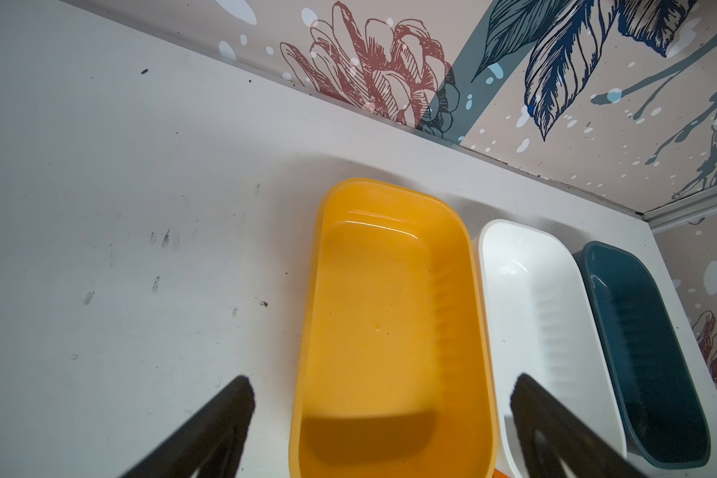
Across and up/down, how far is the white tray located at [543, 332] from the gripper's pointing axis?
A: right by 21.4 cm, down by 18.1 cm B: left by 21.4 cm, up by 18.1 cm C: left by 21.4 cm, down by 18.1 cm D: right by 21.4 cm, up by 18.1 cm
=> A
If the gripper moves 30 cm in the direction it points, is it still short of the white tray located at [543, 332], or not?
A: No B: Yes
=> A
